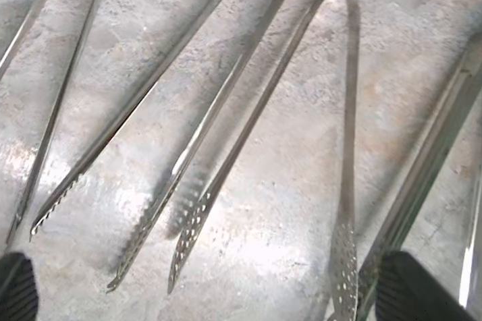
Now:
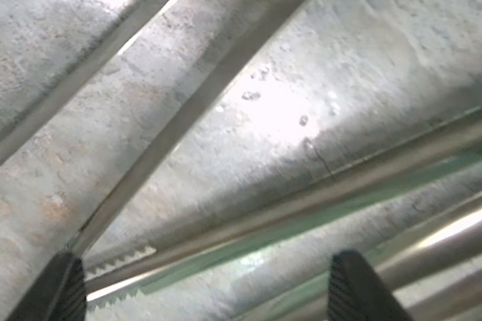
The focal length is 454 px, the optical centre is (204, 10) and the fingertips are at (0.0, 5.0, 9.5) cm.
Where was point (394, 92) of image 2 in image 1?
[181, 0]
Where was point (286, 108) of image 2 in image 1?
[134, 27]
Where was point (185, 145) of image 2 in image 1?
[86, 71]
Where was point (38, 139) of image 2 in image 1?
[1, 98]
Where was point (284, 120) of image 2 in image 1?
[135, 35]
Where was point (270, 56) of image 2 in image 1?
out of view
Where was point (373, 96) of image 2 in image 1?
[172, 5]
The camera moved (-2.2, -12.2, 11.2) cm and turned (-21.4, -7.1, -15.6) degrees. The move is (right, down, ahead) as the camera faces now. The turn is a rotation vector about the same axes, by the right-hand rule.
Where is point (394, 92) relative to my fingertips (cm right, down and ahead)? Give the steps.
Same point in image 1: (181, 0)
Lens distortion: small
Corrected for the turn = (181, 0) rotated by (21.4, 7.1, 15.6) degrees = (266, -176)
Shift in y = -176 - 92 = -268 px
Pixels from centre = -176 - 10 = -186 px
Depth = (focal length · move down - pixels from centre · move ahead) / shift = (454 · (-12.2) - (-186) · 11.2) / (-268) = (-5538.8 - (-2083.2)) / (-268) = -3455.6 / (-268) = 12.9 cm
Right of the camera = (x - centre x) · depth / focal length = (394 - 204) · 12.9 / 454 = 5.4 cm
Down from the camera = (y - centre y) · depth / focal length = (92 - 10) · 12.9 / 454 = 2.3 cm
From the fingertips = (right, down, depth) - fingertips = (5.4, 2.3, 12.9) - (0.0, 5.0, 9.5) = (5.4, -2.7, 3.4) cm
Between the fingers? no
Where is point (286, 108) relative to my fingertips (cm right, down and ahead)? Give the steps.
Same point in image 1: (134, 27)
Lens distortion: small
Corrected for the turn = (134, 27) rotated by (21.4, 7.1, 15.6) degrees = (210, -159)
Shift in y = -159 - 108 = -267 px
Pixels from centre = -159 - 10 = -169 px
Depth = (focal length · move down - pixels from centre · move ahead) / shift = (454 · (-12.2) - (-169) · 11.2) / (-267) = (-5538.8 - (-1892.8)) / (-267) = -3646 / (-267) = 13.7 cm
Right of the camera ≈ 2.5 cm
Down from the camera ≈ 2.8 cm
From the fingertips = (right, down, depth) - fingertips = (2.5, 2.8, 13.7) - (0.0, 5.0, 9.5) = (2.5, -2.2, 4.2) cm
Between the fingers? no
